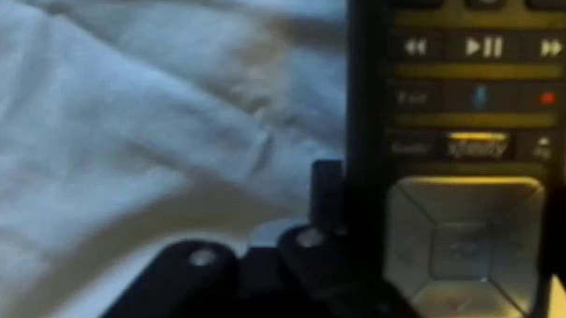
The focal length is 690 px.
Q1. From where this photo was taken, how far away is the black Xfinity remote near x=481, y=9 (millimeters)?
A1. 125

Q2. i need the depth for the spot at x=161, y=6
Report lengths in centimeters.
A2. 17.5

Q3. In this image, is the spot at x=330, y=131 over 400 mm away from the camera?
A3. Nope

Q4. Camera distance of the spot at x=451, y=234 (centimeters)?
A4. 14.1

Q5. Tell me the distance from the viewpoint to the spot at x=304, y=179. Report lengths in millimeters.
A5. 187

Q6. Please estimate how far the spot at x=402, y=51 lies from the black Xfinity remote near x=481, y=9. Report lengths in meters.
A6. 0.016

